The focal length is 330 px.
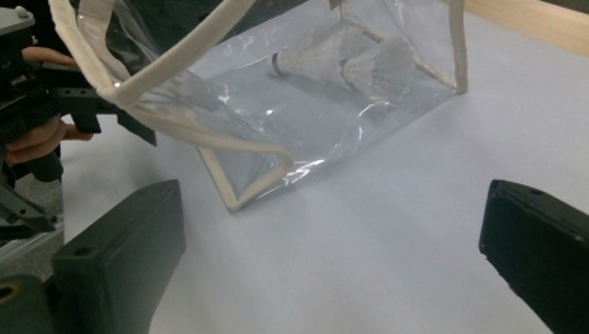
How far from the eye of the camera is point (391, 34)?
0.388 m

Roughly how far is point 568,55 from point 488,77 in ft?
0.251

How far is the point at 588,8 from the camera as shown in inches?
55.68

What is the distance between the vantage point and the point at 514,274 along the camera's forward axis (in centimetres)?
8.2

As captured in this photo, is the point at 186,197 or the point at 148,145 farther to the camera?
the point at 148,145

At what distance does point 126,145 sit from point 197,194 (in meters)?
0.131

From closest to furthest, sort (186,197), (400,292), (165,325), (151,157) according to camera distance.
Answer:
(400,292) → (165,325) → (186,197) → (151,157)

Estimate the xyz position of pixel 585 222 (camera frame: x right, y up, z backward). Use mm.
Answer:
(61, -12, -67)

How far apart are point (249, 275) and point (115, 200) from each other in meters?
0.170

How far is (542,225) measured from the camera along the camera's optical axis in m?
0.072

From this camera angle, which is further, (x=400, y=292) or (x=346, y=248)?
(x=346, y=248)

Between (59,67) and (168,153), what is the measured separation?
0.395 feet

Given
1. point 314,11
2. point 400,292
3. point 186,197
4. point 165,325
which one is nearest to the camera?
point 400,292

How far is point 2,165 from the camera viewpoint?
0.737 feet

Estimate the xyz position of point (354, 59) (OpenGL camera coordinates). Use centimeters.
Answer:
(6.8, 12.2, -37.4)

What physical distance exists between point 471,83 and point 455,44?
0.221 ft

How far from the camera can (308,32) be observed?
0.438 metres

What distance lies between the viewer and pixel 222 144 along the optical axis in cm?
19.7

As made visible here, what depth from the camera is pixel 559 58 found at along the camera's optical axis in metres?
0.306

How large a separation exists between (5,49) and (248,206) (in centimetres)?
19.7

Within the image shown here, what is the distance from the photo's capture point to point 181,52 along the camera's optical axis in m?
0.141

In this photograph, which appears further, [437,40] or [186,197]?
[437,40]

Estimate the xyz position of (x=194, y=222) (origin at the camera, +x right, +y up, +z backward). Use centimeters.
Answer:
(-8.6, -4.8, -28.4)
